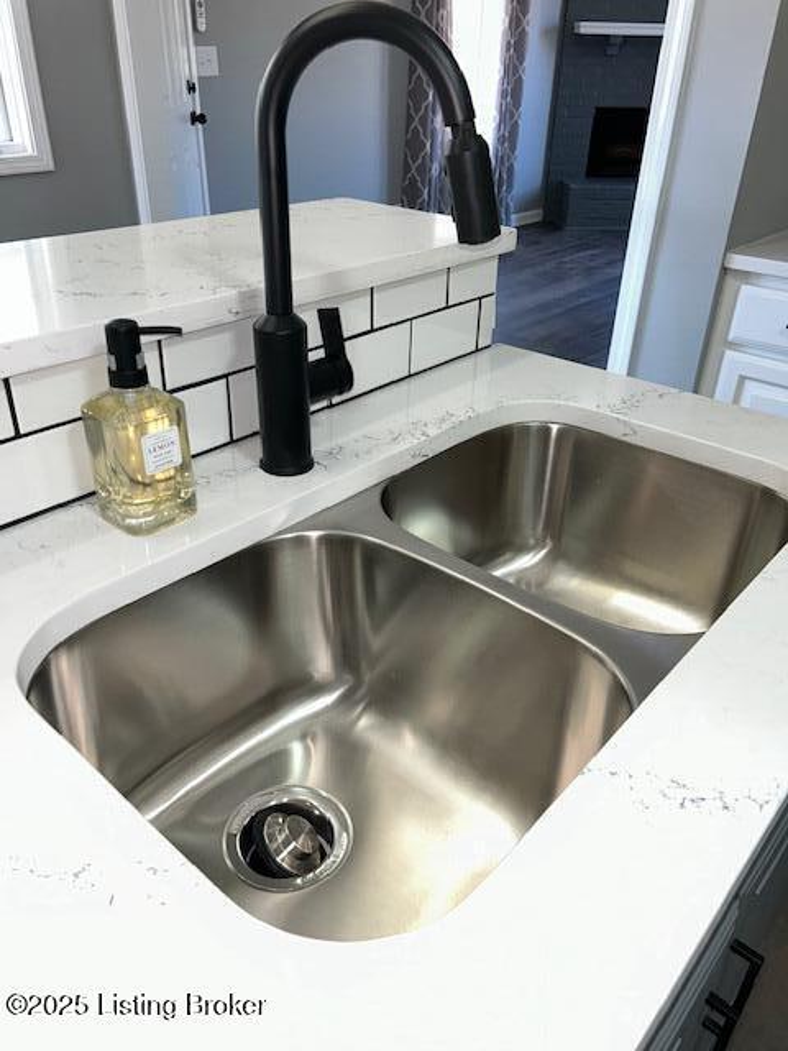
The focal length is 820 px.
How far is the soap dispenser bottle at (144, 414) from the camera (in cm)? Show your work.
Edge pixels: (124, 318), (144, 533)
Actual size ~ 19.1 cm
Apparent size = sqrt((144 - 124)**2 + (533 - 318)**2) = 216 px
Distance = focal length * actual size / apparent size = 820 * 19.1 / 216 = 72.5 cm
